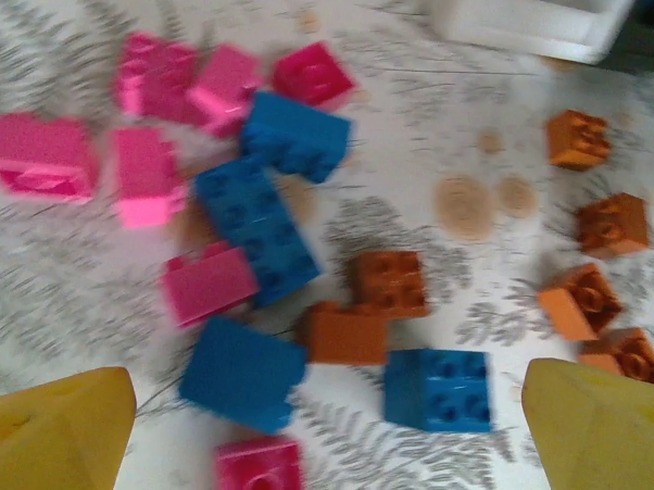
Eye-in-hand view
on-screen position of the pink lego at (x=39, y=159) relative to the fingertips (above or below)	above
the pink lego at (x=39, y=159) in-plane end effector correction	103 mm to the left / 29 mm up
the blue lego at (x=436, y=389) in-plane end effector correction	44 mm to the right / 57 mm down
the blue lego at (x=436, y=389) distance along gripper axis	53 mm
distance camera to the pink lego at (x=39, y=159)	151 mm
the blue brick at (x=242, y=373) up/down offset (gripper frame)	41 mm down
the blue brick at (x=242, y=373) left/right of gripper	left
